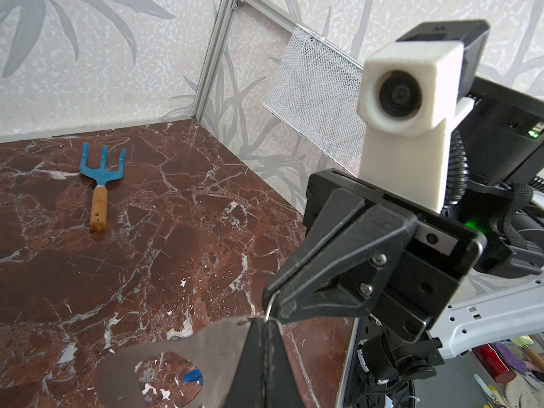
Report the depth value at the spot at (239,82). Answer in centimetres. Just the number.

72.5

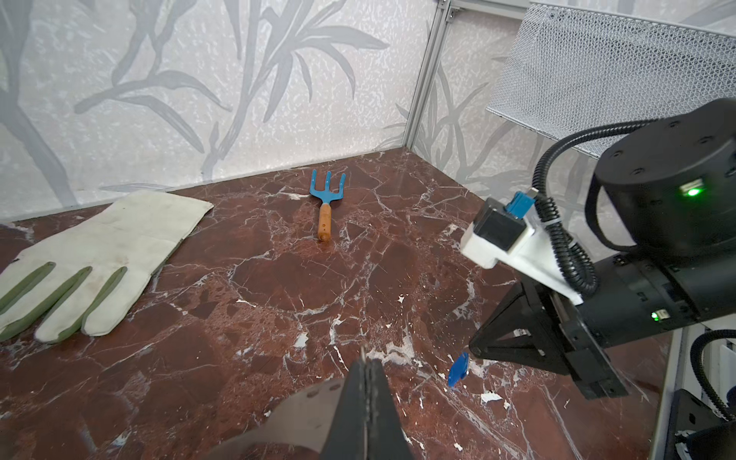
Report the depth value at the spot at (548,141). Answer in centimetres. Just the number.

59.5

